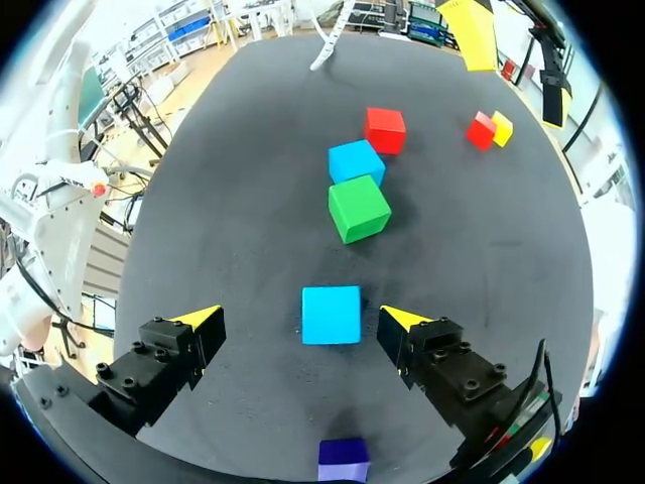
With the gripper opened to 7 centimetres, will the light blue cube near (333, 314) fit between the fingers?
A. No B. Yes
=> B.
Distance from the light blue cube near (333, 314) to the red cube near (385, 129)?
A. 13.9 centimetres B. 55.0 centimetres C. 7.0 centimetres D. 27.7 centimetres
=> A.
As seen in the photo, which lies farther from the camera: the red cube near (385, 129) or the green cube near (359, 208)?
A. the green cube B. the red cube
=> B.
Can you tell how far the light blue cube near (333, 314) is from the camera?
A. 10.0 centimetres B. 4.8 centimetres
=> A.
